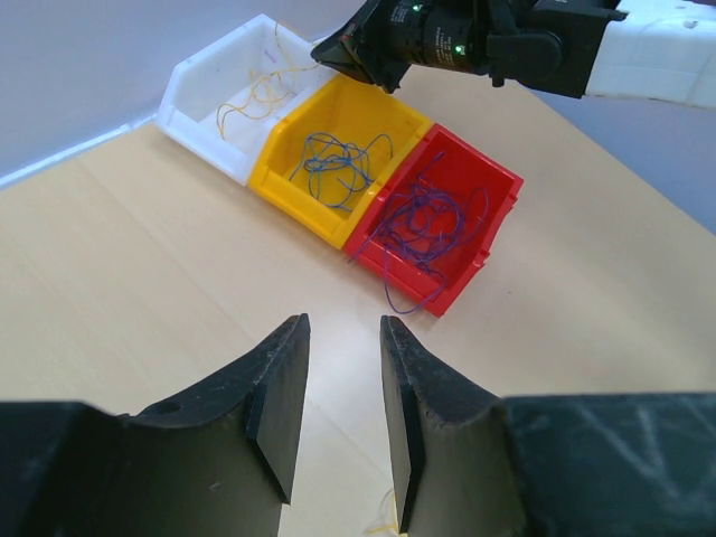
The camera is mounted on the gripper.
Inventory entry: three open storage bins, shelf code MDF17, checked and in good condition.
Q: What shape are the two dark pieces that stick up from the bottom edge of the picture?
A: They are wide at the bottom and taper to narrow tips.
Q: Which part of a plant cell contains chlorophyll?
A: The chloroplasts
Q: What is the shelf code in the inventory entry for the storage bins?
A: MDF17
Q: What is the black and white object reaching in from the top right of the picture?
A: A robot arm
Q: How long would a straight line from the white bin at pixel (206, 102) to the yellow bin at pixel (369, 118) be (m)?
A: 0.187 m
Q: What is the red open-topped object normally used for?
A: Holding or sorting small items
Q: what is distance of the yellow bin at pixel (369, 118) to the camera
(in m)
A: 0.512 m
